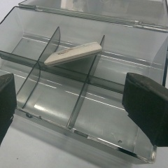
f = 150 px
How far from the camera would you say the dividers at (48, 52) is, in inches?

7.1 inches

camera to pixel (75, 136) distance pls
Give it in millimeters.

117 millimeters

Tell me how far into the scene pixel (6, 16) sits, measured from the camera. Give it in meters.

0.174 meters

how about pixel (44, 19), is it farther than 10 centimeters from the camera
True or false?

true

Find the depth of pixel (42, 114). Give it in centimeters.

15.8 centimeters

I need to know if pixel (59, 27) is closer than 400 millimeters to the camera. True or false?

true

